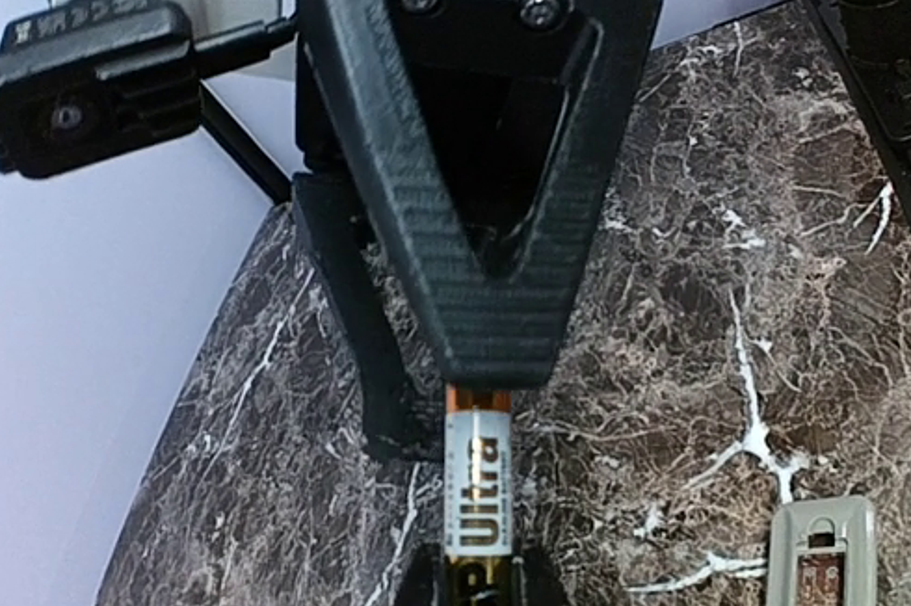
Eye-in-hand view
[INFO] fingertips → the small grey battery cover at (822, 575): 8.4 in.
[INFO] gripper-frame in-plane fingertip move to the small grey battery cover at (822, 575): Right: 5.9 in / down: 5.3 in.
